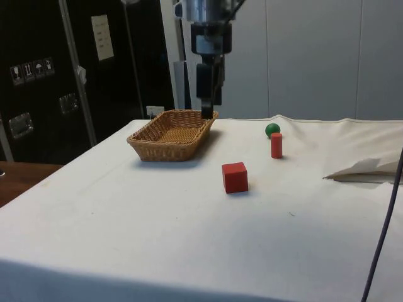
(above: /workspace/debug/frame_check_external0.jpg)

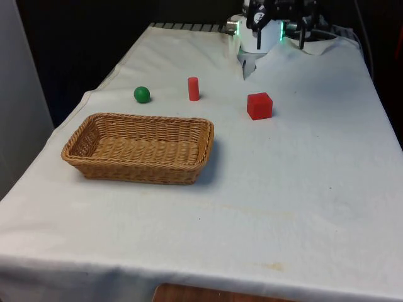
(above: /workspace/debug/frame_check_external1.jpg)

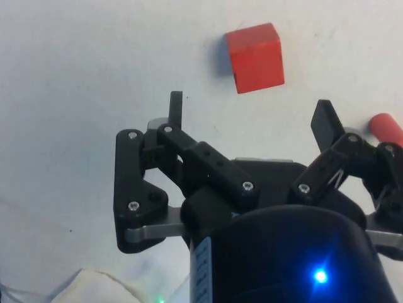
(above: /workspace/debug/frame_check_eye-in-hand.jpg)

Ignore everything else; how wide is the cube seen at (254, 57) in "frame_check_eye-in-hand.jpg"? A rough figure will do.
5 centimetres
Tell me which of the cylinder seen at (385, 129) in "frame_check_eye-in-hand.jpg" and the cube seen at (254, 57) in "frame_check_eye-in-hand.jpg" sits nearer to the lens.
The cube
